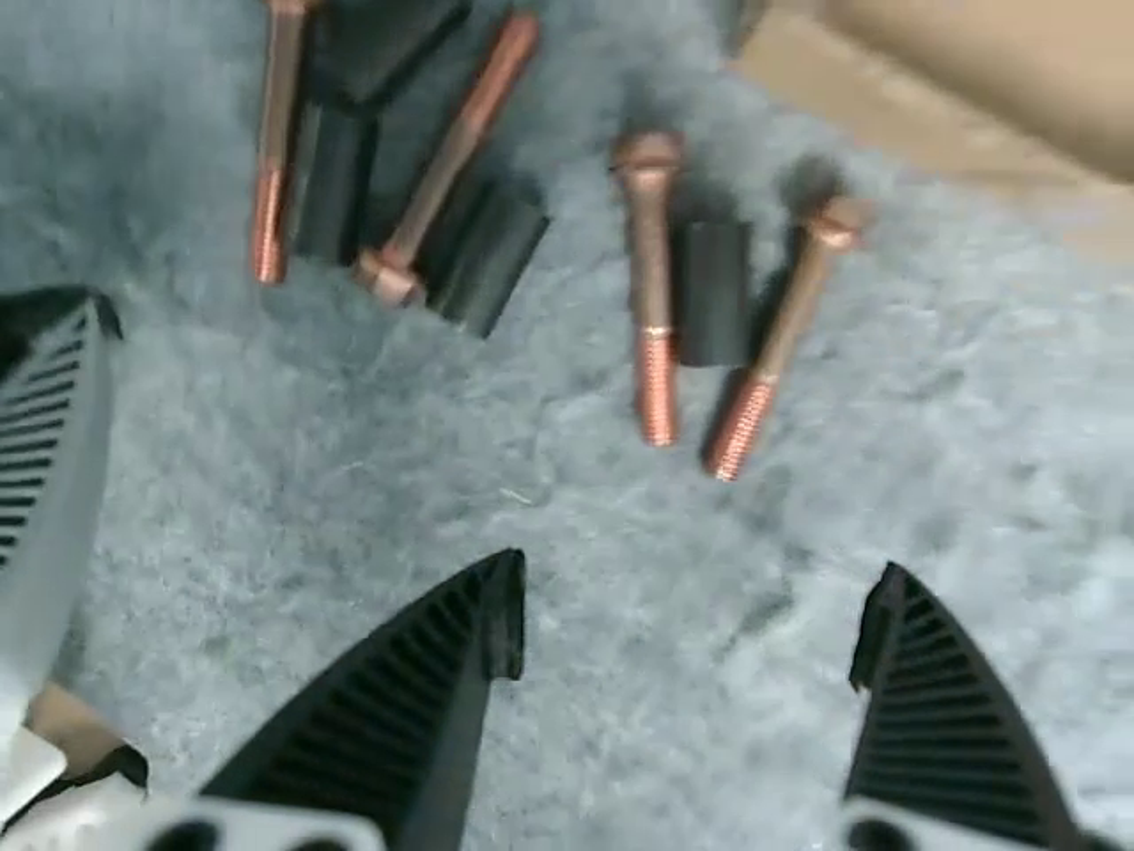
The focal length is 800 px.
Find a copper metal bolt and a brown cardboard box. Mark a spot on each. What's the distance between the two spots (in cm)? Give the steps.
Copper metal bolt: pixel (837, 226), depth ≈ 18.4 cm
Brown cardboard box: pixel (1001, 96), depth ≈ 19.0 cm
Difference in the image plane ≈ 5.1 cm
Depth difference = 19.0 - 18.4 = 0.6 cm
Straight-line distance = √(difference in the image plane² + depth difference²) = √(5.1² + 0.6²) = 5.1 cm
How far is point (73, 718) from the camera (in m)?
0.22
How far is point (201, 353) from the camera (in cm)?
20.6
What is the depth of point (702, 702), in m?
0.22
